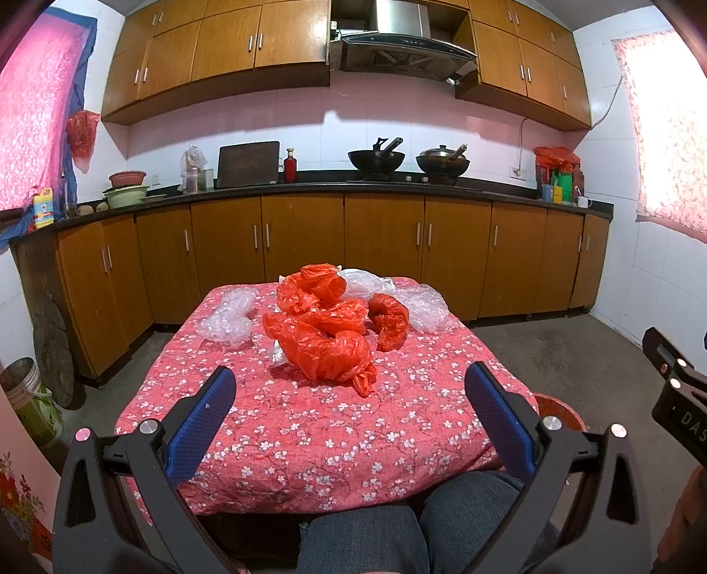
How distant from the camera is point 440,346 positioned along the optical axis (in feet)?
1.386

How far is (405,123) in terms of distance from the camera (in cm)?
156.7

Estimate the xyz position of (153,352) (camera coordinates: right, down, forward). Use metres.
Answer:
(-1.061, 0.347, 1.152)

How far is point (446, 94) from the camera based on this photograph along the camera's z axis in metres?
1.506

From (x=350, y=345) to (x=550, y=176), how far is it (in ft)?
7.107

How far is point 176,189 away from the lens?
1.558 metres

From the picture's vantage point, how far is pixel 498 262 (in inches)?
52.70

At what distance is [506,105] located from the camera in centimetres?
144.3

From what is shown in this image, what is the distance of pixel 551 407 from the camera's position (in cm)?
53.6

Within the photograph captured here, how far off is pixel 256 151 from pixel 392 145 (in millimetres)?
928

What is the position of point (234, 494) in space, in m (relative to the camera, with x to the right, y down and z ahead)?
(-0.122, 0.212, 0.204)

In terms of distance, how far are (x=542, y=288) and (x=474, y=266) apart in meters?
0.556

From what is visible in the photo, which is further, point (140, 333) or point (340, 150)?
point (340, 150)

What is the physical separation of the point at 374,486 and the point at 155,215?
4.833 feet

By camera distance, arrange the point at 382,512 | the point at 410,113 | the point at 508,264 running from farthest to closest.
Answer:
1. the point at 410,113
2. the point at 508,264
3. the point at 382,512

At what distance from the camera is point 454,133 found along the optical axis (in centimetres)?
160.1

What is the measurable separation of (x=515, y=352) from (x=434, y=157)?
112.0 cm

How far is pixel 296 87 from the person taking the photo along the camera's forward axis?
4.669ft

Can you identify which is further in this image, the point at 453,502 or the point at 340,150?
the point at 340,150

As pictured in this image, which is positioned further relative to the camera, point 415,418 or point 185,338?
point 185,338

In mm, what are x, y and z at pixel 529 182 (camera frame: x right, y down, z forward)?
(1376, -816, 1731)

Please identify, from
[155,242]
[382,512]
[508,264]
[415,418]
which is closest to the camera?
[382,512]

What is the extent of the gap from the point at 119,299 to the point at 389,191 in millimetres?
1423
